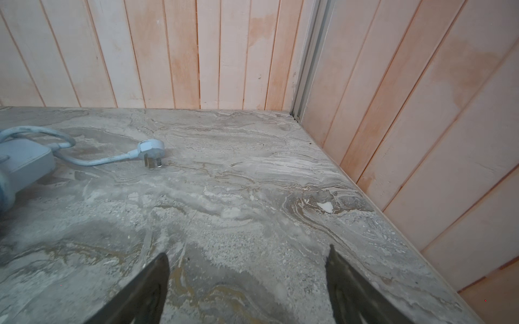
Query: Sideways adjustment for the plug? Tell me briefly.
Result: About 144 millimeters left, I think.
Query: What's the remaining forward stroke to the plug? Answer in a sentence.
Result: It's 177 millimeters.
